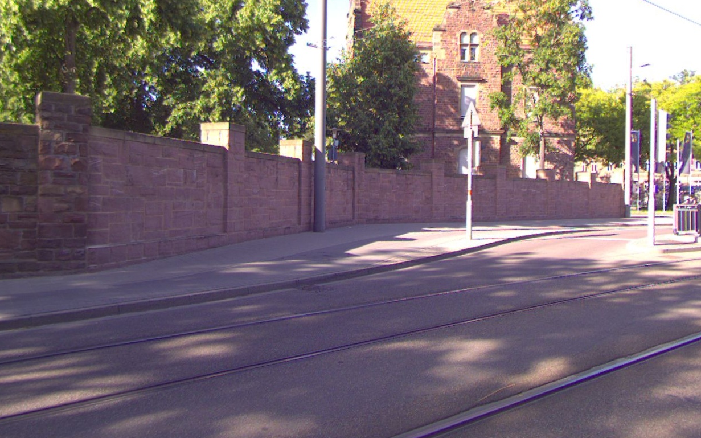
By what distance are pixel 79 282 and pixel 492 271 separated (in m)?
7.13

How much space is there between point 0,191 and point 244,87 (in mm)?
25111

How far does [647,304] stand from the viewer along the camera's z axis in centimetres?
786

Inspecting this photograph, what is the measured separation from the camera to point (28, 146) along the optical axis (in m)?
8.46

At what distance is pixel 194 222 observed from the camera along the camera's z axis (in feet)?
38.7

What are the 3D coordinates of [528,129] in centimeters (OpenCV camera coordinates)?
(1250, -607, 3993)

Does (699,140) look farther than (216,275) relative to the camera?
Yes

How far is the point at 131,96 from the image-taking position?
35.4 metres

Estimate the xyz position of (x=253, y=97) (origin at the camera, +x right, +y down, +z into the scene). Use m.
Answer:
(-5.72, -6.88, 32.42)

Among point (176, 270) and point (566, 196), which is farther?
point (566, 196)

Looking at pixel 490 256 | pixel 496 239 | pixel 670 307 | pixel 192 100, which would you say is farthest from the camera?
pixel 192 100

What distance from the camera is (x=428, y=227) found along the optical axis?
19.3 metres

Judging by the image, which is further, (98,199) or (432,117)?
(432,117)

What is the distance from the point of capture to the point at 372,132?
82.4 feet

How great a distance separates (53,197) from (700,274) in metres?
11.6

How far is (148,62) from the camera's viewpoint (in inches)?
1375

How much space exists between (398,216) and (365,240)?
888 cm

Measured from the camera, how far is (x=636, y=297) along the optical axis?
27.7 ft

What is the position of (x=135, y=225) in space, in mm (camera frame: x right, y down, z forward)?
(-3941, 126, 10133)

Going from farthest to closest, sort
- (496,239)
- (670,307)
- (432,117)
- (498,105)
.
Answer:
(432,117)
(498,105)
(496,239)
(670,307)

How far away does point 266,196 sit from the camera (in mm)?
14852

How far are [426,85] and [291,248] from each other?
34041 mm

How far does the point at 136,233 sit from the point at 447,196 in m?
17.5
